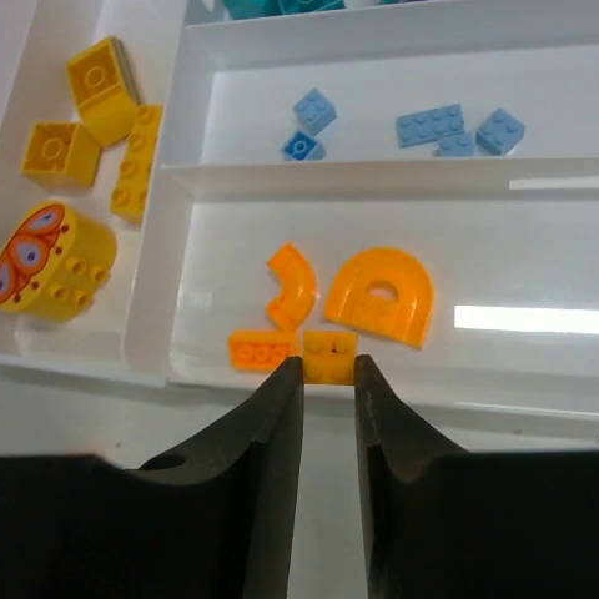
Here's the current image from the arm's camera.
<question>Suppose a hand passes sideways just in front of the lens, blocking the curved orange lego near [401, 318] later than the small light blue lego near [501, 131]. From which side, right or left, did it enter?
1: left 2: right</question>
<answer>2</answer>
<question>Sorting by position in the frame with the highest in the image listed first, which of the small light blue lego near [501, 131] or the curved orange lego near [401, 318] comes first?
1: the small light blue lego 2: the curved orange lego</question>
<answer>1</answer>
<question>Suppose the gripper picks items starting from the bottom of the frame and working up. Which of the small light blue lego near [501, 131] or the curved orange lego near [401, 318] does it pick first?
1: the small light blue lego 2: the curved orange lego</question>
<answer>2</answer>
<question>Sweeping your gaze from the left side of the picture, which of the small light blue brick near [315, 111] or the small light blue lego near [501, 131] would you notice earlier?
1: the small light blue lego 2: the small light blue brick</question>
<answer>2</answer>
